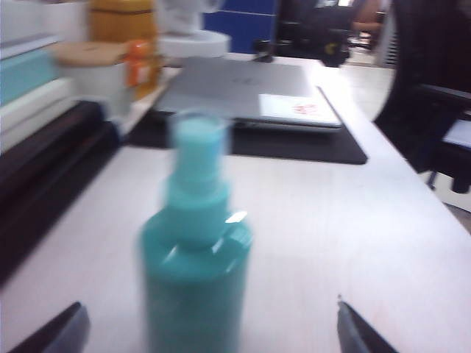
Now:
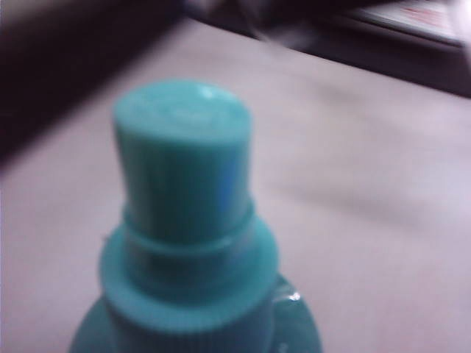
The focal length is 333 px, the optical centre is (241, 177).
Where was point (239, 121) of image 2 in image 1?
hidden
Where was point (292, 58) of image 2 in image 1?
hidden
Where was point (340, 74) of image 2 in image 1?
[251, 164]
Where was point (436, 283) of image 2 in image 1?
[383, 315]
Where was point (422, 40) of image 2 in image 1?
[302, 127]
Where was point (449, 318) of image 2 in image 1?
[403, 340]
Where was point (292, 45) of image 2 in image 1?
hidden
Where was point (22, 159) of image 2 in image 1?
out of view
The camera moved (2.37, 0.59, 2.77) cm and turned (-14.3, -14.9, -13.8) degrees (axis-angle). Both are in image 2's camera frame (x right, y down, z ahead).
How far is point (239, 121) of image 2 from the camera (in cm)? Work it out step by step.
Same point in image 1: hidden, so can't triangulate
Estimated depth ≈ 23.1 cm
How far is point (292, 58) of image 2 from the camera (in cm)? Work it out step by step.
Same point in image 1: hidden, so can't triangulate
Estimated depth ≈ 29.3 cm
